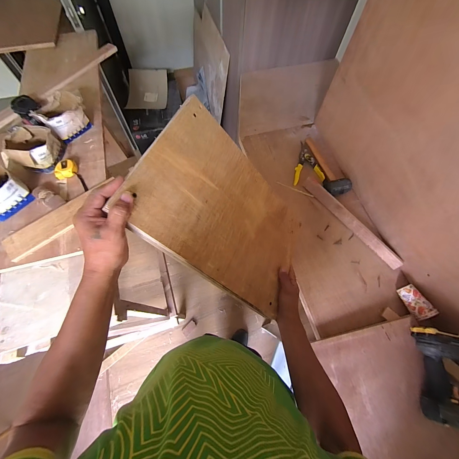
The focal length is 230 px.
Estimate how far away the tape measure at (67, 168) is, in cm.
79.6
